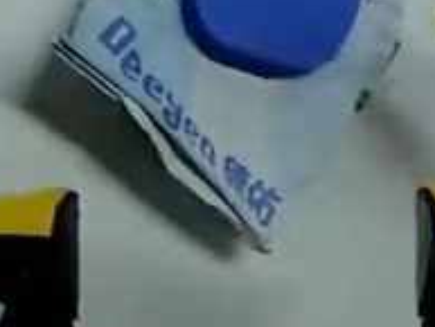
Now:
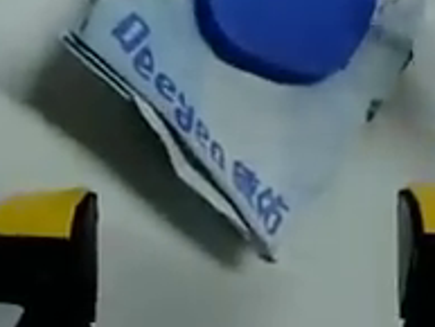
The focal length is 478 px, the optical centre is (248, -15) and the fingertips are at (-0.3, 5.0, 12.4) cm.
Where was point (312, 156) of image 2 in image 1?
[302, 148]
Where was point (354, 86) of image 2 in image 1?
[343, 78]
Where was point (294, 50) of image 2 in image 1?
[281, 45]
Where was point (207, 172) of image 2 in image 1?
[197, 168]
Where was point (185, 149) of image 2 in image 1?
[175, 147]
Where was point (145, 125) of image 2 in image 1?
[134, 124]
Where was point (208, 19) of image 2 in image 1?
[194, 18]
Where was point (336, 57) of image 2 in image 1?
[324, 50]
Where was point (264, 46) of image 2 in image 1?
[251, 42]
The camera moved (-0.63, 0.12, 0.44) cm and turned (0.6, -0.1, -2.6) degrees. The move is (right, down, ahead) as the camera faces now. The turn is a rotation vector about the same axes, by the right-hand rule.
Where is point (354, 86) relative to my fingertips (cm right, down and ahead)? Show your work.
In image 1: (343, 78)
Lens distortion: too large to triangulate
Depth by eye ≈ 20.4 cm
Right of the camera ≈ 4.7 cm
Down from the camera ≈ 4.4 cm
From the fingertips = (right, down, depth) − fingertips = (4.7, 4.4, 20.4) − (-0.3, 5.0, 12.4) = (5.0, -0.6, 8.0) cm
Would the fingertips close on that exact spot? no
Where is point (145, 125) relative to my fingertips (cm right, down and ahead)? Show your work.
In image 1: (134, 124)
Lens distortion: too large to triangulate
Depth by eye ≈ 15.3 cm
Right of the camera ≈ -3.5 cm
Down from the camera ≈ 4.7 cm
From the fingertips = (right, down, depth) − fingertips = (-3.5, 4.7, 15.3) − (-0.3, 5.0, 12.4) = (-3.2, -0.3, 2.9) cm
Would the fingertips close on that exact spot? no
